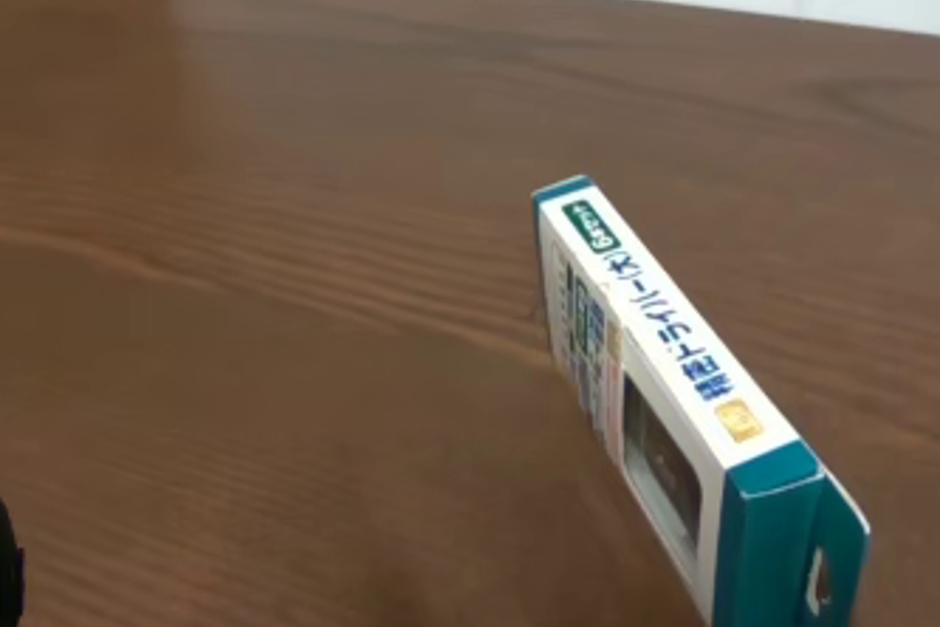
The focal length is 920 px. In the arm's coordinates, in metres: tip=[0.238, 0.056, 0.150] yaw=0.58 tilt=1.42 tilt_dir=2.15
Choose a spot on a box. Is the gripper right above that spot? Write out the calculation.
Box: pixel (755, 515)
Spot straight below the gripper: below the image
Offset right in the image ~ 0.049 m
Offset up in the image ~ 0.073 m
Image right, in the arm's axes = (cos(yaw), sin(yaw)) = (cos(0.58), sin(0.58)) = (0.836, 0.548)
Image up, in the arm's axes = (-sin(yaw), cos(yaw)) = (-0.548, 0.836)
Move = offset right * image right + offset up * image up = 0.049 * (0.836, 0.548) + 0.073 * (-0.548, 0.836) = (0.001, 0.088) m
Goal = tip + move = (0.238, 0.056) + (0.001, 0.088) = (0.239, 0.144) m
Length of the move = sqrt(0.001**2 + 0.088**2) = 0.088 m
Lined up (within 0.02 m)? 0.088 >= 0.02, so no
